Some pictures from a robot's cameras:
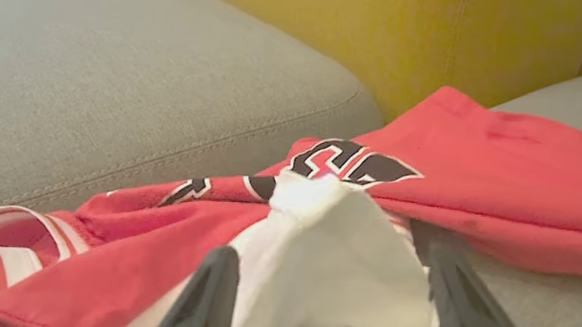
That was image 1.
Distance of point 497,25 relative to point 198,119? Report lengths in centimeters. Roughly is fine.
33 centimetres.
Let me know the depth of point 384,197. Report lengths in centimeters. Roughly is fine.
22 centimetres.
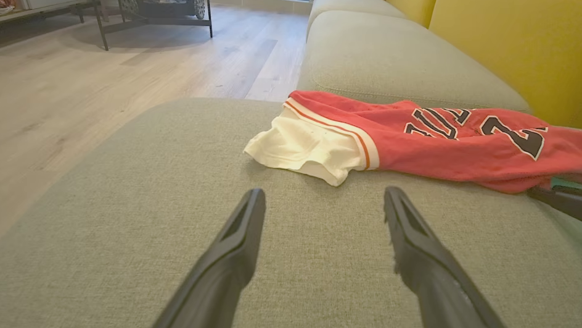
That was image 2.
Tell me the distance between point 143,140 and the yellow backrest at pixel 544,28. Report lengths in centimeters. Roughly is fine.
93 centimetres.
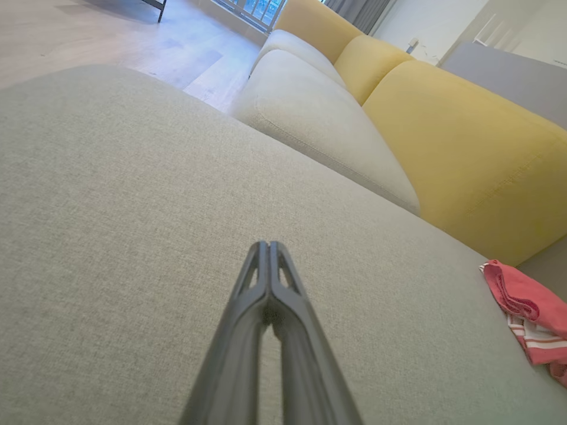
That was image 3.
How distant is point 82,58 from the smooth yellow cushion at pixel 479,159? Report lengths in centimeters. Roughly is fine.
145 centimetres.
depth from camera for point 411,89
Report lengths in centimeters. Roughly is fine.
129 centimetres.
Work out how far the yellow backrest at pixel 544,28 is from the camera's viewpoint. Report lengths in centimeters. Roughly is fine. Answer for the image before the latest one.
69 centimetres.
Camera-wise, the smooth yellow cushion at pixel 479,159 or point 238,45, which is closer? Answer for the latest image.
The smooth yellow cushion at pixel 479,159.
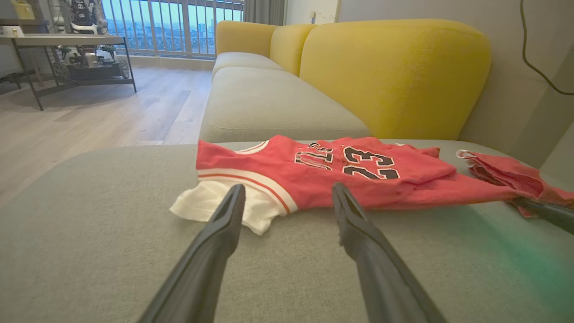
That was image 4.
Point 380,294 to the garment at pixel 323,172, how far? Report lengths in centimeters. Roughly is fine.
22 centimetres.
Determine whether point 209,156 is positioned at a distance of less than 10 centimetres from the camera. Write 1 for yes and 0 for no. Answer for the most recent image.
0
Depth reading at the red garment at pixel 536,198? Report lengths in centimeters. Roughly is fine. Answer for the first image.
20 centimetres.
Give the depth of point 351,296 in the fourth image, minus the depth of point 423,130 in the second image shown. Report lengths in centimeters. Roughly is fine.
-15 centimetres.
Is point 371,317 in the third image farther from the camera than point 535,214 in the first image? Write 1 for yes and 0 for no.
1
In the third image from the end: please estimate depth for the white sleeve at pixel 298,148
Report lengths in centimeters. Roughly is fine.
33 centimetres.
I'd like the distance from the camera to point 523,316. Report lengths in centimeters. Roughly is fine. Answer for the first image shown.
18 centimetres.
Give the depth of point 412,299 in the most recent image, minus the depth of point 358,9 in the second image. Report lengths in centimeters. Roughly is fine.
-160 centimetres.
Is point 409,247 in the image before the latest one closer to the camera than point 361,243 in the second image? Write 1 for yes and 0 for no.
0
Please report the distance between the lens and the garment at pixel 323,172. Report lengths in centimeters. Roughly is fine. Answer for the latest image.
27 centimetres.
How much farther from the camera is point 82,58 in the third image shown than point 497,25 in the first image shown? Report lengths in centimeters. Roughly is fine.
59 centimetres.
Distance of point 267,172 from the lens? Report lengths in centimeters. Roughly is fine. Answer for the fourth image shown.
29 centimetres.
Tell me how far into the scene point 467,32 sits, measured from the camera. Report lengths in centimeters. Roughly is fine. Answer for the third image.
166 centimetres.
